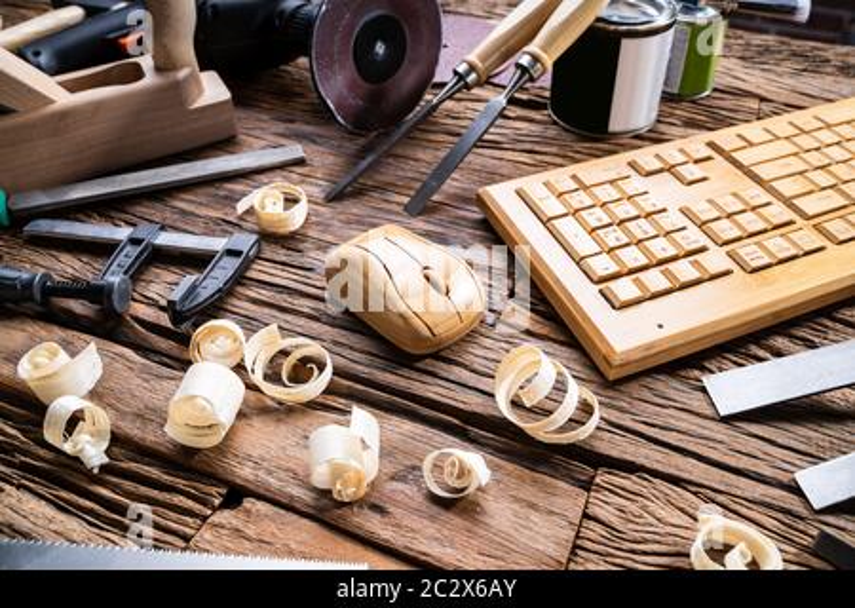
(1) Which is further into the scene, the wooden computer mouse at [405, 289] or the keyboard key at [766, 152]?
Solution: the keyboard key
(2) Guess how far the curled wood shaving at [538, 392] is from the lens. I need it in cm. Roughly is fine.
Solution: about 67 centimetres
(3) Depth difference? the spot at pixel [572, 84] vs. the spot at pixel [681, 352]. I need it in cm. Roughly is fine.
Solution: about 18 centimetres
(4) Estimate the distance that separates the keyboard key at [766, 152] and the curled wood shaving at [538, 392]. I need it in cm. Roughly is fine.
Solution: about 26 centimetres
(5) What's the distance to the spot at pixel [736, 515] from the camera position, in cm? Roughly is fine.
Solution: about 62 centimetres
